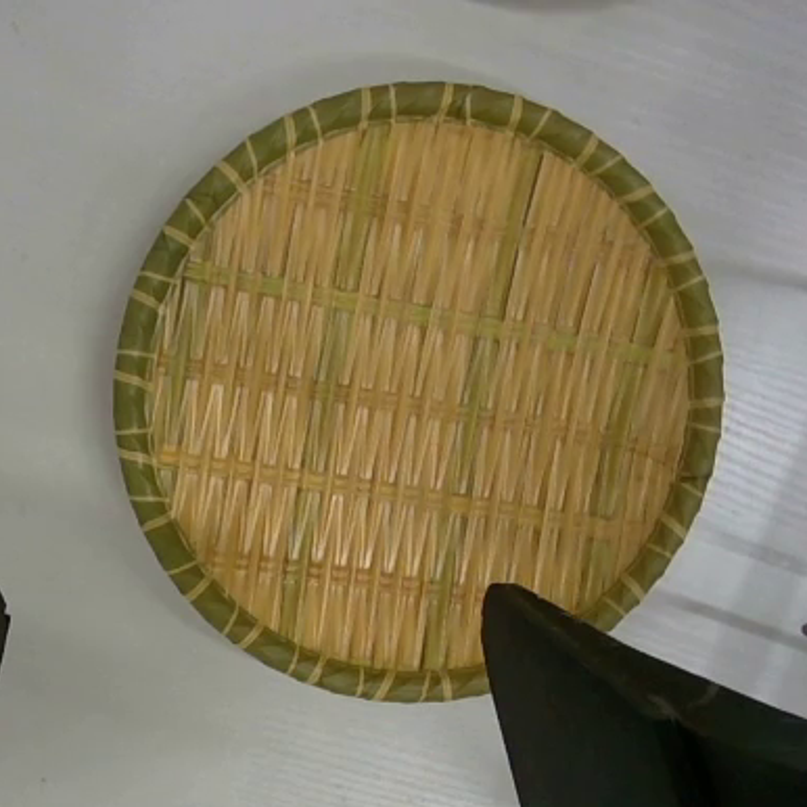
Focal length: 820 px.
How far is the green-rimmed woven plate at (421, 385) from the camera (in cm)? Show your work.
True size ≈ 17.7 cm
Edges: (143, 528), (691, 245)
Apparent size = √((691 − 143)² + (528 − 245)²) = 617 px
Depth = focal length × true size ÷ apparent size = 820 × 17.7 ÷ 617 = 23.5 cm
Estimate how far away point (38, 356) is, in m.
0.25
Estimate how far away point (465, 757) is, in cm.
27.2
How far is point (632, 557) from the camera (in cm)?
24.8
